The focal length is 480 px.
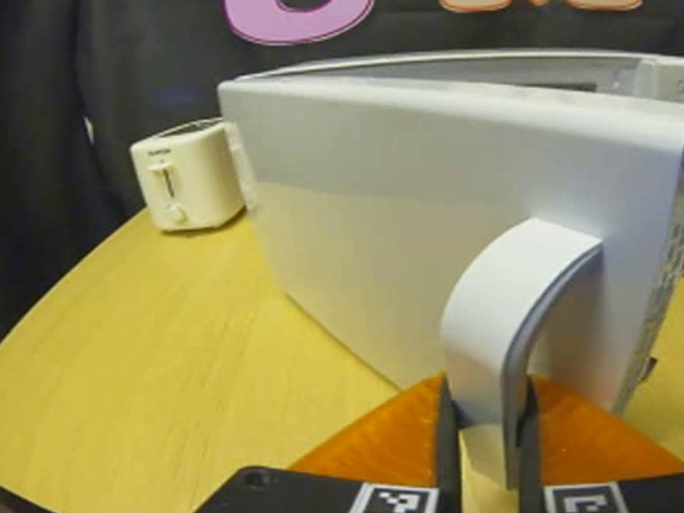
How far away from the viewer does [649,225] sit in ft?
0.278

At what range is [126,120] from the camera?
0.797 meters

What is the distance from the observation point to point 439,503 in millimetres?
77

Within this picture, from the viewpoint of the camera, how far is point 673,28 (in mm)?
556

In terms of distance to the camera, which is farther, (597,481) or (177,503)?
(177,503)

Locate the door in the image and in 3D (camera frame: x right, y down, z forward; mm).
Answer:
(461, 218), at (37, -13, 141)

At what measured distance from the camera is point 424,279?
180 millimetres

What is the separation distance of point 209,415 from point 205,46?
0.685 metres

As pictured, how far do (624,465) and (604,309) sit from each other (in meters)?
0.047

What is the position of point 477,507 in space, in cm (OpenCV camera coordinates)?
(5.8, 15.5, 20.9)

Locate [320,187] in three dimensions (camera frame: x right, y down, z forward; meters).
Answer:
(-0.011, -0.037, 0.225)

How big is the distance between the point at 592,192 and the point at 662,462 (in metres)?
0.076

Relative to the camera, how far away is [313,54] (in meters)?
0.713

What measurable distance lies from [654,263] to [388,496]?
82mm

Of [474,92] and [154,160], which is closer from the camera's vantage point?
[474,92]

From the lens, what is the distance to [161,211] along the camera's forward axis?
623 millimetres

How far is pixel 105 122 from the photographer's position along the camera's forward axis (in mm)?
797

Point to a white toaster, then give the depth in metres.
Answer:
(186,177), 0.594 metres

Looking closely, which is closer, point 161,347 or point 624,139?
point 624,139
